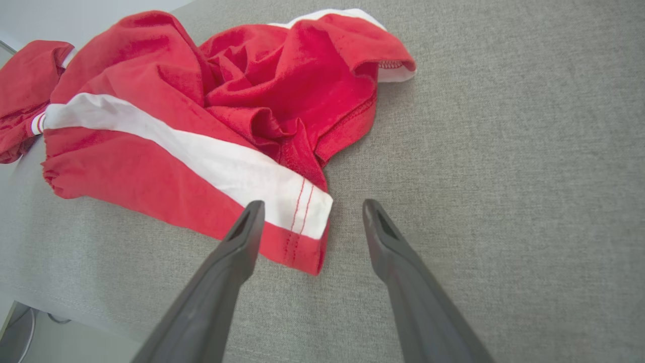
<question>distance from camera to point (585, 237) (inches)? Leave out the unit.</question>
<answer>4.1</answer>
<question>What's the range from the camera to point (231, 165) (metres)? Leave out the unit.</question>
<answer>0.126</answer>
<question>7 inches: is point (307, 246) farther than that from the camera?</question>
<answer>No.</answer>
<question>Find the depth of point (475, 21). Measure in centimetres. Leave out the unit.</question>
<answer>15.2</answer>
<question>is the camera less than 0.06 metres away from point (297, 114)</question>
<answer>No.</answer>
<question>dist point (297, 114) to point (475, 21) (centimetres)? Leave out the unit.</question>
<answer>12.8</answer>
